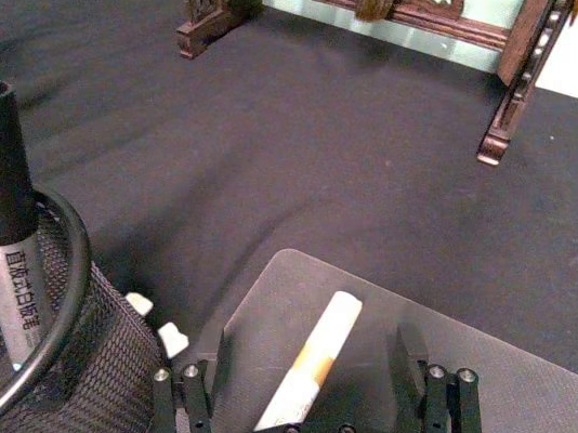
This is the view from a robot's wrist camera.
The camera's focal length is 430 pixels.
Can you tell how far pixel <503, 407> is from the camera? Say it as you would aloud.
eighteen centimetres
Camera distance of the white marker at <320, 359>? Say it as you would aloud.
nineteen centimetres
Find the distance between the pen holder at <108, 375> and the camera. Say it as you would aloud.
sixteen centimetres
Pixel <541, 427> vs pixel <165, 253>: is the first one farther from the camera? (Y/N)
N
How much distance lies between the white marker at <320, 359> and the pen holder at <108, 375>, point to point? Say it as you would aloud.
nine centimetres
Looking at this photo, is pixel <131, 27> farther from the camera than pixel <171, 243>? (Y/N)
Y
